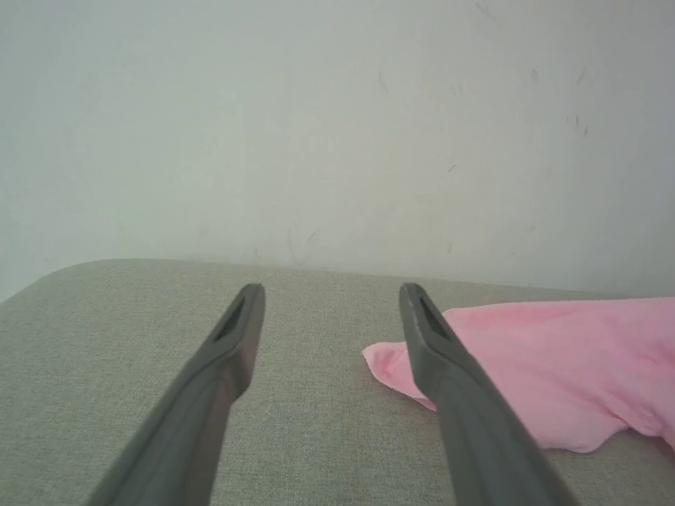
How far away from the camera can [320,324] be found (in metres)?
0.33

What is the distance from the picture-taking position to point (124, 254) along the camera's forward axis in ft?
1.97

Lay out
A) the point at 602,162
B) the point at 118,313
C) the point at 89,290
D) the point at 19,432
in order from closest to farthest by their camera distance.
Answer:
the point at 19,432 → the point at 118,313 → the point at 89,290 → the point at 602,162

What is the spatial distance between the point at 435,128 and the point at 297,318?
0.33 meters

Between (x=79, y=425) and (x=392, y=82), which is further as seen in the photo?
(x=392, y=82)

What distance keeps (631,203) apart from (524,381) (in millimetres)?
451

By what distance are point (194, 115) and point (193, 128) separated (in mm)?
18

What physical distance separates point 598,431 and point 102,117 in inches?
25.82

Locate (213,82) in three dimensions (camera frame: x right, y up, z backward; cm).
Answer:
(-16.8, 23.1, -46.6)

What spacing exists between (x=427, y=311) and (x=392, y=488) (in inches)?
6.28

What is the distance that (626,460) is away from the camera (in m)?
0.22

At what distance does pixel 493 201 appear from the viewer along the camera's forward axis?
53.0 cm

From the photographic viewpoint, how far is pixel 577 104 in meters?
0.46

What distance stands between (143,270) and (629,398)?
0.48 m

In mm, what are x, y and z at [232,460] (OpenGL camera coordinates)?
(-62, -123, -209)

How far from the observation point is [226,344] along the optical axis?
0.08m

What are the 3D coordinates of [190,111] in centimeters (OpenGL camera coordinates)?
(-20.7, 19.9, -48.4)

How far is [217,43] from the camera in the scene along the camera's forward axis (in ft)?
1.45

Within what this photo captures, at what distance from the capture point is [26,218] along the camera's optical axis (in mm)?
574

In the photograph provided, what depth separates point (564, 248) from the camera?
0.56 m

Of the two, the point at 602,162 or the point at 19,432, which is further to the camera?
the point at 602,162

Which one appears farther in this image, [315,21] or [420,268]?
[420,268]

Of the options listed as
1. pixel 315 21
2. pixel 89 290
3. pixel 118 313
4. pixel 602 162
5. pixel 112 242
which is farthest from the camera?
pixel 112 242
